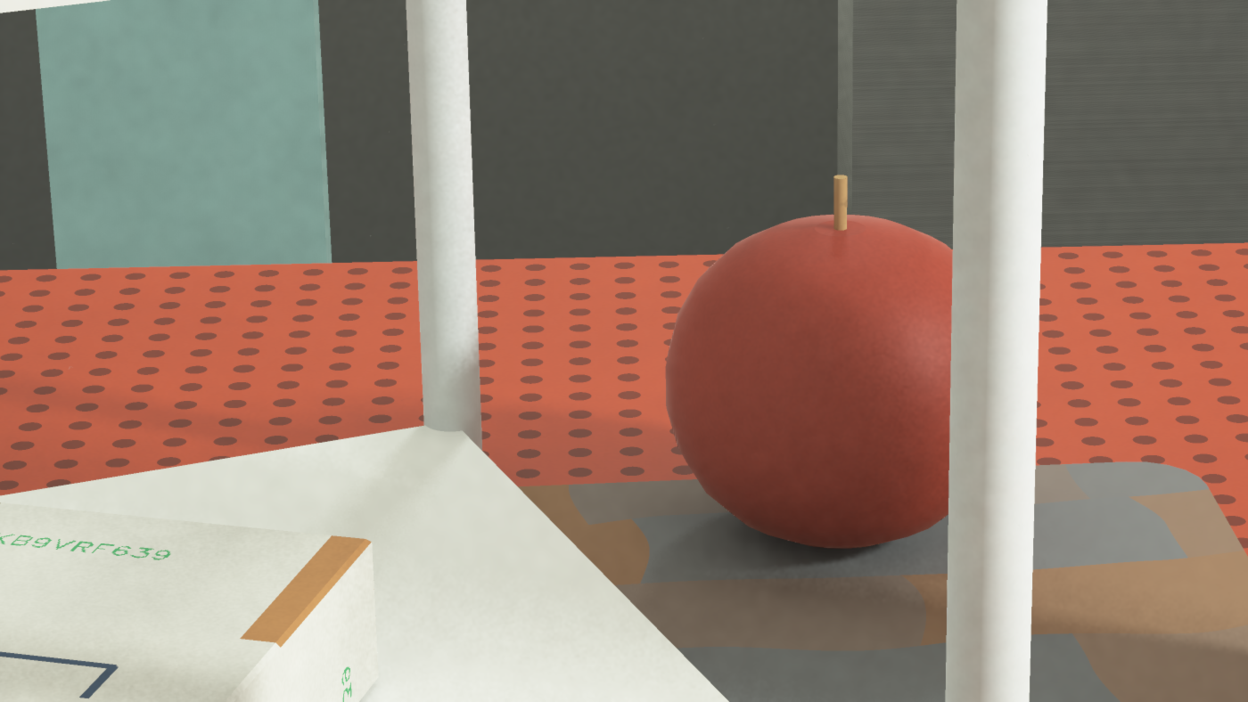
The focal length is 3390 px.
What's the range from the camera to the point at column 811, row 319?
619 mm.

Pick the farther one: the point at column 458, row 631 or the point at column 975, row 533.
The point at column 458, row 631.

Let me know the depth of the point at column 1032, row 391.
456 mm.

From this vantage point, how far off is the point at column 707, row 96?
3879 mm.

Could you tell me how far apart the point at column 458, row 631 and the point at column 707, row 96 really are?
3302 mm.

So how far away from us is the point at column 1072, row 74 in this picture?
3208 mm.

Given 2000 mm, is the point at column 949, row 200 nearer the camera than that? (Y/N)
N.

